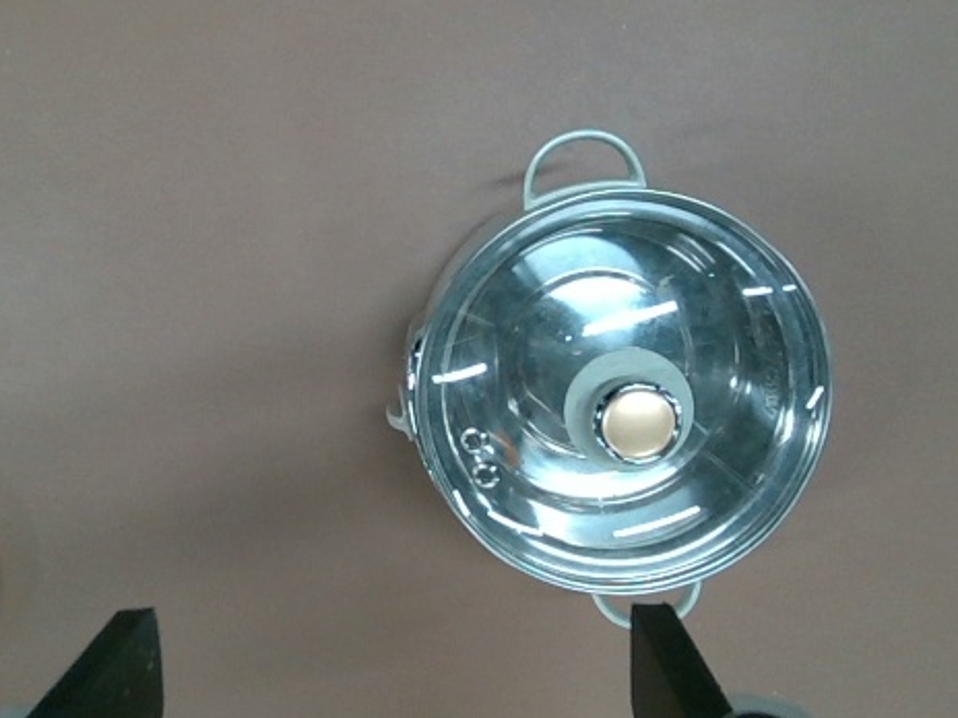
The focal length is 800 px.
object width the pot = 24.7 cm.
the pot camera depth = 41.2 cm.
